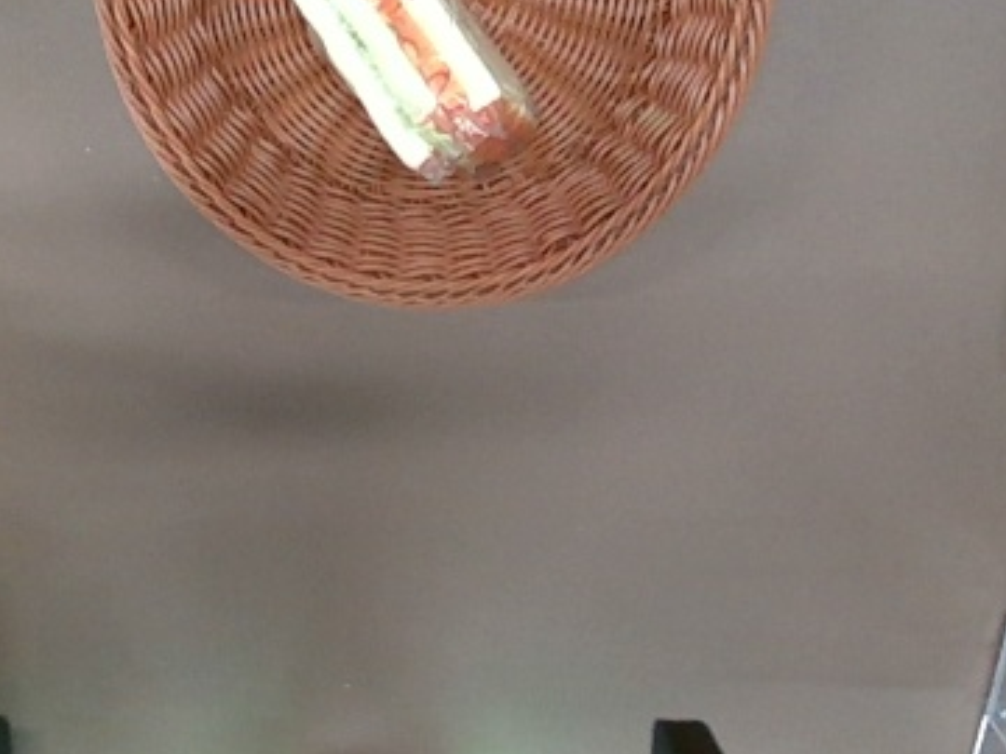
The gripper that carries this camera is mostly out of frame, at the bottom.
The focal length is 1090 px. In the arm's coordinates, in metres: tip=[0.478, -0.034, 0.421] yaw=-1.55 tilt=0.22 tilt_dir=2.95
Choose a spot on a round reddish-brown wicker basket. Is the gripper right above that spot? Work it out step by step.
Round reddish-brown wicker basket: at (585, 121)
Where the gripper would land: (427, 193)
Offset right in the picture ~ 0.077 m
Offset up in the picture ~ 0.035 m
Picture right, in the arm's axes = (cos(yaw), sin(yaw)) = (cos(-1.55), sin(-1.55)) = (0.021, -1.000)
Picture up, in the arm's axes = (-sin(yaw), cos(yaw)) = (1.000, 0.021)
Move = offset right * picture right + offset up * picture up = 0.077 * (0.021, -1.000) + 0.035 * (1.000, 0.021) = (0.037, -0.076) m
Target = tip + move = (0.478, -0.034) + (0.037, -0.076) = (0.515, -0.110) m
Distance to move = sqrt(0.037**2 + (-0.076)**2) = 0.085 m
Lined up (within 0.02 m)? 0.085 >= 0.02, so no
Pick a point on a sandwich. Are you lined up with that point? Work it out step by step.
Sandwich: at (389, 15)
Where the gripper would land: (427, 193)
Offset right in the picture ~ -0.012 m
Offset up in the picture ~ 0.089 m
Picture right, in the arm's axes = (cos(yaw), sin(yaw)) = (cos(-1.55), sin(-1.55)) = (0.021, -1.000)
Picture up, in the arm's axes = (-sin(yaw), cos(yaw)) = (1.000, 0.021)
Move = offset right * picture right + offset up * picture up = -0.012 * (0.021, -1.000) + 0.089 * (1.000, 0.021) = (0.089, 0.014) m
Target = tip + move = (0.478, -0.034) + (0.089, 0.014) = (0.567, -0.020) m
Distance to move = sqrt(0.089**2 + 0.014**2) = 0.090 m
Lined up (within 0.02 m)? 0.090 >= 0.02, so no
